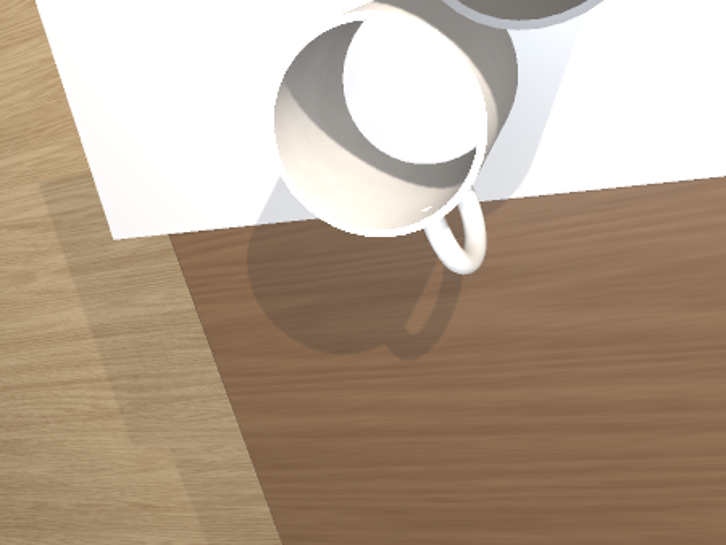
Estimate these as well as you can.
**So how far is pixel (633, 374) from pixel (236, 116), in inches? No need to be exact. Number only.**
10

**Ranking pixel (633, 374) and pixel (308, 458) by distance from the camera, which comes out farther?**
pixel (308, 458)

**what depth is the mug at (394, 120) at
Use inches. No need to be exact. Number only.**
16

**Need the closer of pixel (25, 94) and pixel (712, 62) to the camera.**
pixel (712, 62)

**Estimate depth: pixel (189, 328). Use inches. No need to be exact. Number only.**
54

